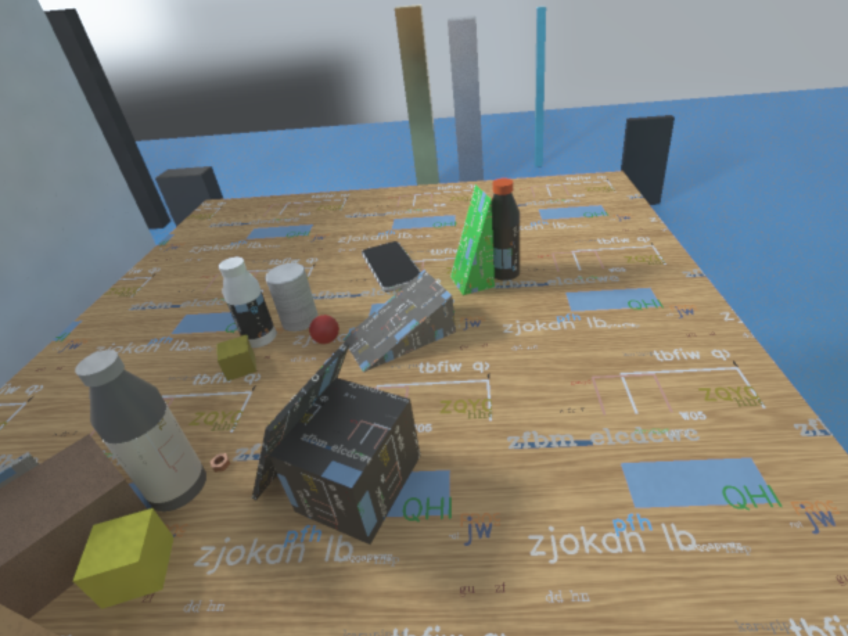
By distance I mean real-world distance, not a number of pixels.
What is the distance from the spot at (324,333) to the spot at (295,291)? Roughly 7cm.
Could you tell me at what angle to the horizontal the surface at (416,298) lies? Roughly 24 deg.
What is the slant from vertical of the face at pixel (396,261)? Roughly 90 deg.
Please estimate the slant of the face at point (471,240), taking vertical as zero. Roughly 18 deg.
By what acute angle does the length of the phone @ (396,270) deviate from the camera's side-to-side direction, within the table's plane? Roughly 69 deg.
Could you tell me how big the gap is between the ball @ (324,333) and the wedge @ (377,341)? Roughly 1cm.
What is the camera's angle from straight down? Roughly 53 deg.
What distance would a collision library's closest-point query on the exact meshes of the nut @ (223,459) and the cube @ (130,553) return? Roughly 7cm.
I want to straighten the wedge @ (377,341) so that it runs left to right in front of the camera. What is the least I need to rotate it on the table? Roughly 27 deg.
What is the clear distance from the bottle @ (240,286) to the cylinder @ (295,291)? Roughly 1cm.
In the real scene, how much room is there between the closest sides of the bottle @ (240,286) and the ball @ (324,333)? Roughly 6cm.
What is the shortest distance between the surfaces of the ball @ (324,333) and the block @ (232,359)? Roughly 8cm.
